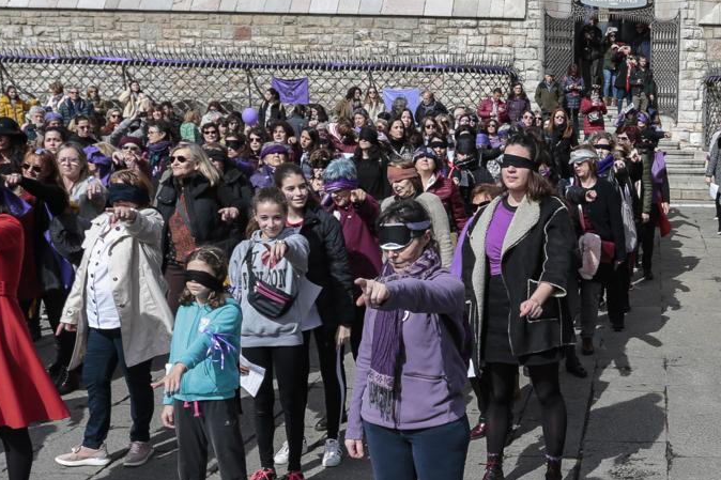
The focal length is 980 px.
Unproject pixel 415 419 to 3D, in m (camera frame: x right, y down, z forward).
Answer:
(0.22, 0.71, 3.88)

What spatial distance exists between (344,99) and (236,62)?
11.8 feet

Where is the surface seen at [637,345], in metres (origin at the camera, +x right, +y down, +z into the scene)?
(2.45, 0.94, 8.48)

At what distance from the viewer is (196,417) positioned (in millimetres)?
4837

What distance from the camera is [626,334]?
890 centimetres

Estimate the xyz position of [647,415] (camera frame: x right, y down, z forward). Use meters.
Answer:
(1.99, 1.22, 6.66)

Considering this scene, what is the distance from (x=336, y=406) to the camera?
616 centimetres

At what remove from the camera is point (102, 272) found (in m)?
6.01

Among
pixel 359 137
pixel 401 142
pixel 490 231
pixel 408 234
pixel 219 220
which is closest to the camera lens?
pixel 408 234

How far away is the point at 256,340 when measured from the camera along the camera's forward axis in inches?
212

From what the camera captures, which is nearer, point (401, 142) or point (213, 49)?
point (401, 142)

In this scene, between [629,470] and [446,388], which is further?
[629,470]

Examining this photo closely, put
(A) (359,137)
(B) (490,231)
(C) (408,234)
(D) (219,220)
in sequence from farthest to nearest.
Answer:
(A) (359,137), (D) (219,220), (B) (490,231), (C) (408,234)

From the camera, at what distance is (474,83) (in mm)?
20159

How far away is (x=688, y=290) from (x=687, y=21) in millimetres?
12064

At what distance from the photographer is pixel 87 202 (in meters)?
7.52

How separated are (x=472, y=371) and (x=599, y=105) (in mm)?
14355

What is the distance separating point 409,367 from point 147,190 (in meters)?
2.74

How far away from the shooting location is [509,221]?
5231 mm

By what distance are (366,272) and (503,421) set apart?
1.60m

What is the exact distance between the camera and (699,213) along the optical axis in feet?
50.9

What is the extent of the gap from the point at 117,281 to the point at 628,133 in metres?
6.47

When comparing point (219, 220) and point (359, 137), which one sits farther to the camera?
point (359, 137)
